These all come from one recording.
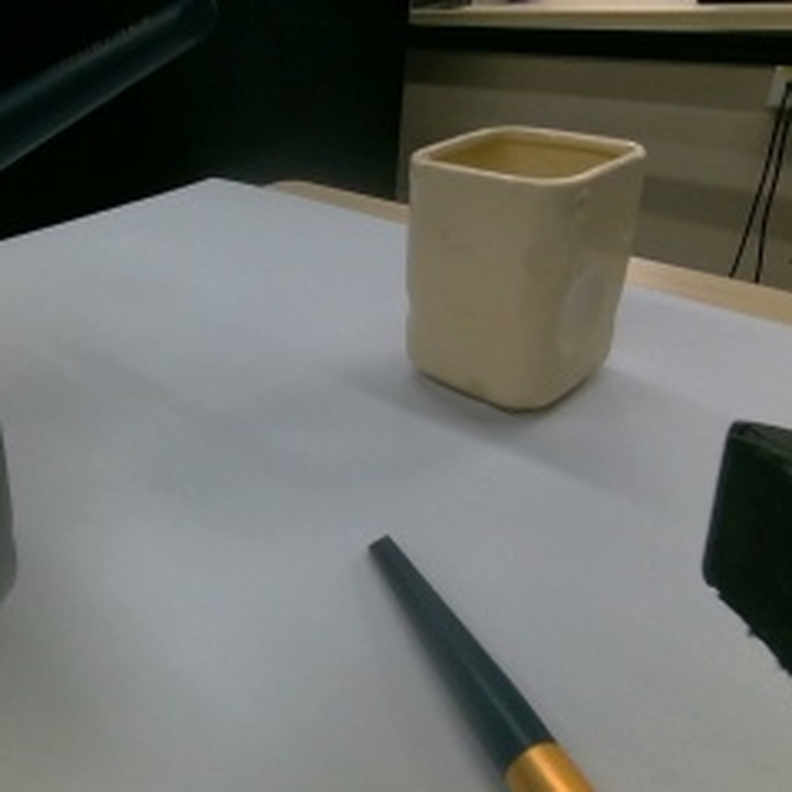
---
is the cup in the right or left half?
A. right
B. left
A. right
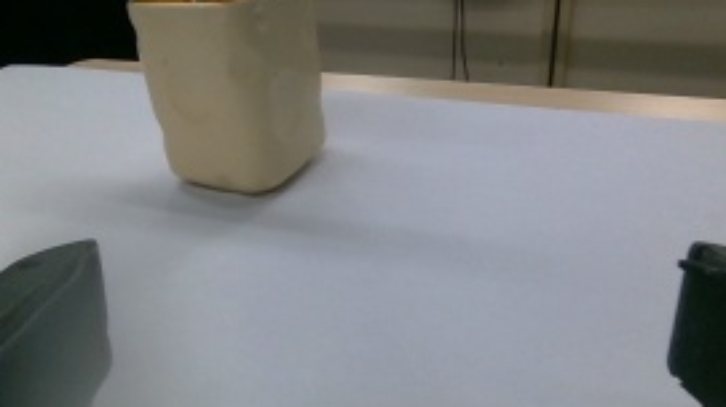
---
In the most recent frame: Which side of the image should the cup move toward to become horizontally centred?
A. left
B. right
B. right
